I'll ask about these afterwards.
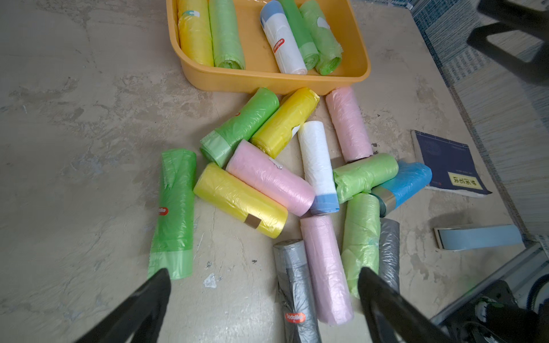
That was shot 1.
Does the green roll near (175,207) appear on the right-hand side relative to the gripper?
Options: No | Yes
No
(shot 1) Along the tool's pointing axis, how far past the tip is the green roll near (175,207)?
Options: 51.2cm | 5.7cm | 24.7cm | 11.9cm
11.9cm
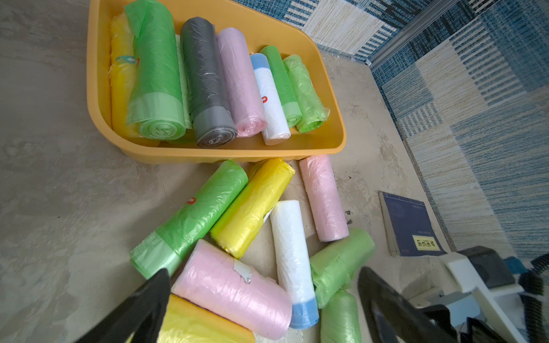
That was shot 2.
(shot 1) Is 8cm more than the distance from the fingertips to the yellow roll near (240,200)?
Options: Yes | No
No
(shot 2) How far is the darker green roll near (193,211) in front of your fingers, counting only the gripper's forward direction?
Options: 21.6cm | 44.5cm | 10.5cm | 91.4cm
10.5cm
